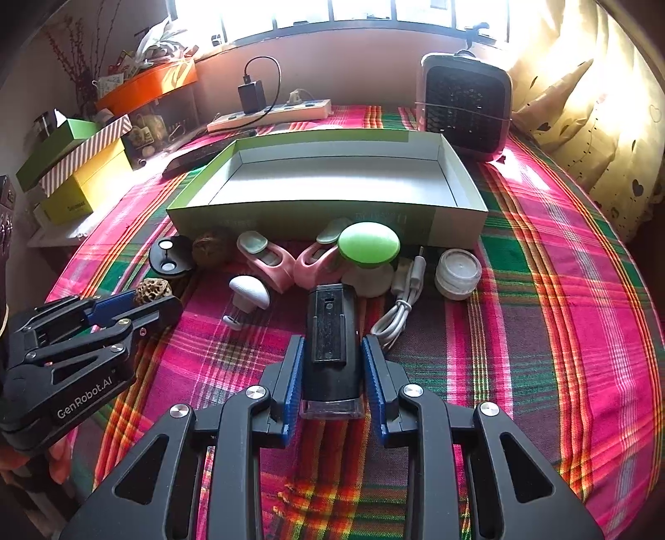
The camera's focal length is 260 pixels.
I need to know if the spot at pixel (409, 94) is closer than 100cm to the camera.
a. No b. Yes
Answer:
b
For this image, determine the depth of the spot at pixel (314, 266).
a. 19.7cm b. 6.4cm c. 9.3cm d. 13.5cm
Answer:
d
Of the two, the spot at pixel (325, 463) and the spot at pixel (336, 204), which is closest to the camera?
a. the spot at pixel (336, 204) b. the spot at pixel (325, 463)
Answer:
b
